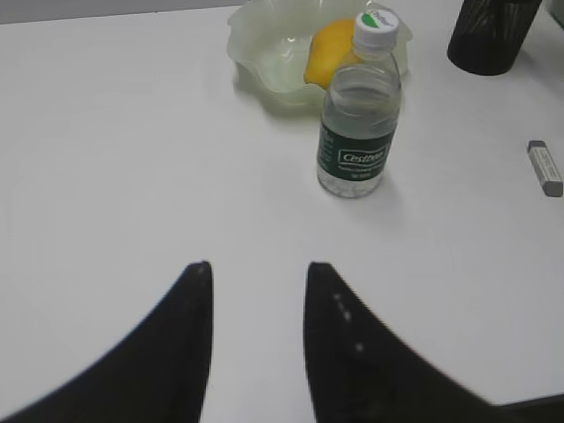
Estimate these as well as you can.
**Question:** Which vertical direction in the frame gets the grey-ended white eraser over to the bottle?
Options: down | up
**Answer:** up

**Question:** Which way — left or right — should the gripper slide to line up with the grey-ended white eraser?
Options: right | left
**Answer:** right

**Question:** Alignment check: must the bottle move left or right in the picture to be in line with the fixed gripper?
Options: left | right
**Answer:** left

